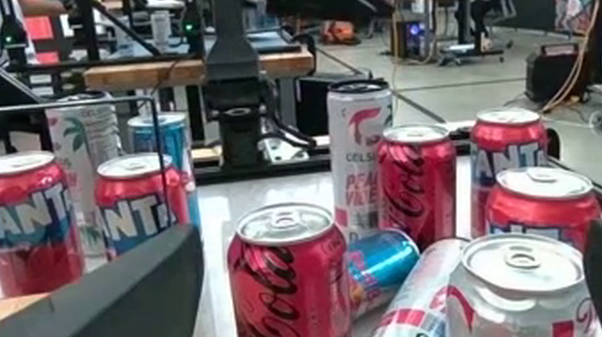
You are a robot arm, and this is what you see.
How long would the Coca-Cola can at (416, 148) be if I held it up to a ruler? -> 9.3 cm.
Tell me the width of the Coca-Cola can at (416, 148) in the real world. -> 5.6 cm.
Can you tell me whether the Coca-Cola can at (416, 148) or the red can at (290, 286) is closer to the camera? -> The red can.
